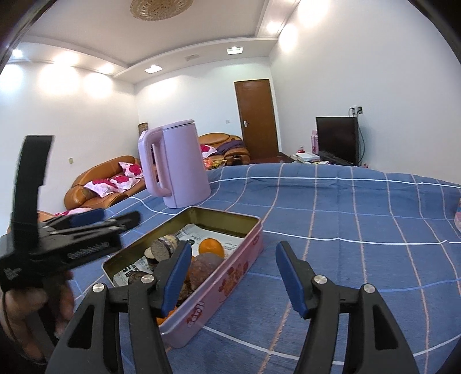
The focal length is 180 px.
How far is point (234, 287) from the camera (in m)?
0.19
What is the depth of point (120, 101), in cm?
307.1
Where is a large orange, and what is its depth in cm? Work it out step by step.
Position in the image: (210, 244)
Edge pixels: (199, 244), (223, 249)
Apparent size = sqrt((223 - 199)**2 + (249 - 244)**2) = 25 px
Physical size ~ 3.4 cm
Distance = focal length * physical size / apparent size = 180 * 3.4 / 25 = 24.5 cm
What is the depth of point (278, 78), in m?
3.19
